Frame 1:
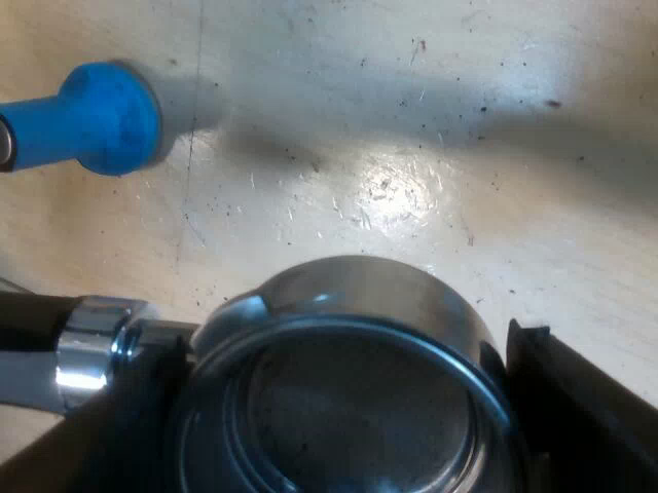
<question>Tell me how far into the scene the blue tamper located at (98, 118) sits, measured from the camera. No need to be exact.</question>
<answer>259 mm</answer>
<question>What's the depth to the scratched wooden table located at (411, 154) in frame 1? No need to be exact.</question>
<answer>249 mm</answer>
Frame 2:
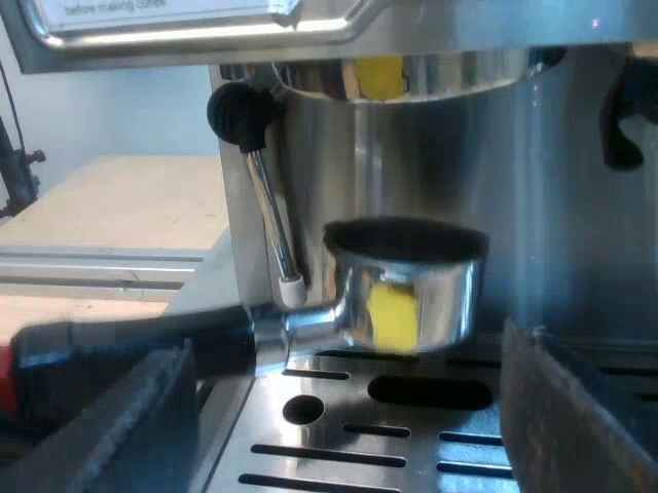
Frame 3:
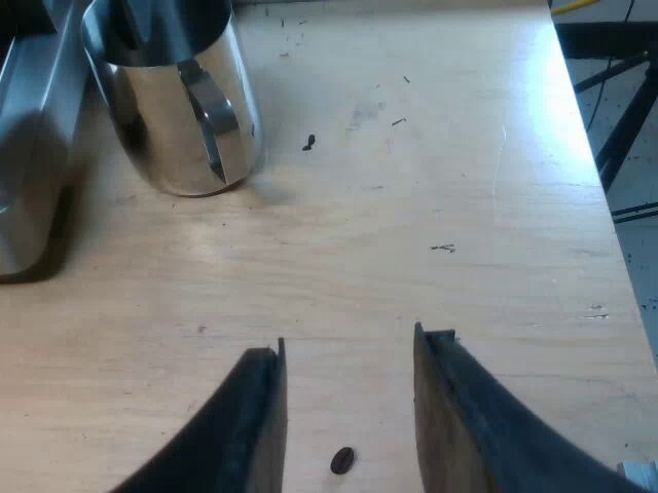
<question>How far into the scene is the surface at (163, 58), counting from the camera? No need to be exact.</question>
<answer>339 mm</answer>
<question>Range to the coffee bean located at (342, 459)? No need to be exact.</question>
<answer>270 mm</answer>
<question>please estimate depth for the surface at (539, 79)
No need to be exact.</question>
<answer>393 mm</answer>
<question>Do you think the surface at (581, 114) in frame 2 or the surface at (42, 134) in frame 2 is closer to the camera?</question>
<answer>the surface at (581, 114) in frame 2</answer>
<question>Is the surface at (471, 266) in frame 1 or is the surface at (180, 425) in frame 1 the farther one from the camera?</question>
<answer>the surface at (471, 266) in frame 1</answer>
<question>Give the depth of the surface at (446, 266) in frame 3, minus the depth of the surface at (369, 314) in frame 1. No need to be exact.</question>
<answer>218 mm</answer>
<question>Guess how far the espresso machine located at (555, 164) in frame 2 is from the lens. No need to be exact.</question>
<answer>272 mm</answer>
